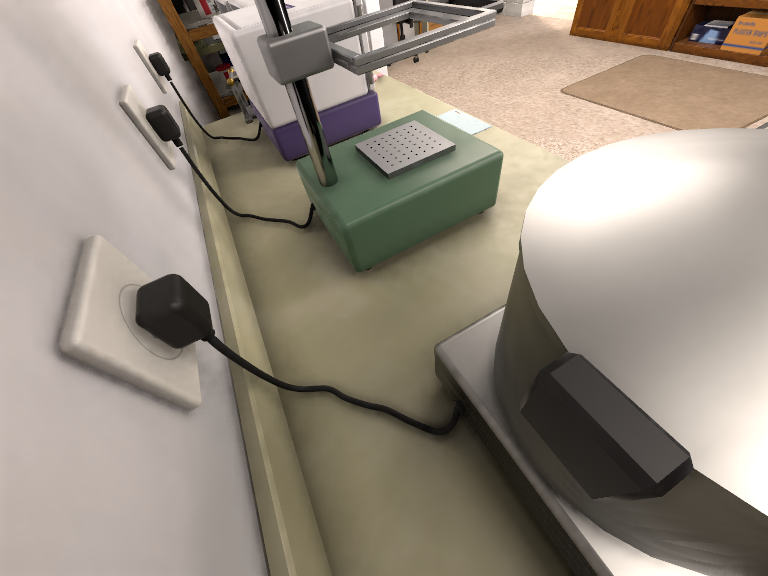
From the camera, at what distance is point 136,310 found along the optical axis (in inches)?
6.39

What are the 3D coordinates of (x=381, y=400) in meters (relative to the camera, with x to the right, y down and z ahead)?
(-0.002, 0.112, 0.299)

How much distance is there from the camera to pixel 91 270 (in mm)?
151

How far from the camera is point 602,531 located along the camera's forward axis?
168mm

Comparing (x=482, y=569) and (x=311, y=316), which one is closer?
(x=482, y=569)

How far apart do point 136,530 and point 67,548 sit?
27 mm

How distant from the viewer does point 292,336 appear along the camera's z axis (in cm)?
36.2

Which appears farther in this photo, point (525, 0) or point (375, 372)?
point (525, 0)

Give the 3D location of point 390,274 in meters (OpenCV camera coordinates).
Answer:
(0.009, -0.018, 0.399)

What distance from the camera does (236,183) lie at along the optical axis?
0.62m

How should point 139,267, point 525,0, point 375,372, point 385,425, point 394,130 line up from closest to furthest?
point 139,267
point 385,425
point 375,372
point 394,130
point 525,0

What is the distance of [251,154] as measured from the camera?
690 mm

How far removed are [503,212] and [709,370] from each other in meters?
0.38

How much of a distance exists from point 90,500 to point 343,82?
65.9 centimetres

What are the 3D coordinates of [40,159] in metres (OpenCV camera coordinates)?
(-0.194, -0.073, 0.169)

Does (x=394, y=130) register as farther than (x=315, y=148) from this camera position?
Yes

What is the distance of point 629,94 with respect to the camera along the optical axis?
2288mm

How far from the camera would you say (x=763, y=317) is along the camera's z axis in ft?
0.30

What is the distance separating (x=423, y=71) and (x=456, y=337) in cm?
390.0

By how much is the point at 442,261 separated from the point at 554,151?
209.7cm

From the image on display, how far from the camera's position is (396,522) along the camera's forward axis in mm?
238

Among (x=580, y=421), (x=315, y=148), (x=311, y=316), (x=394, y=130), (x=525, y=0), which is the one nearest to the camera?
(x=580, y=421)

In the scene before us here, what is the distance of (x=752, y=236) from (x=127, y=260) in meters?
0.30
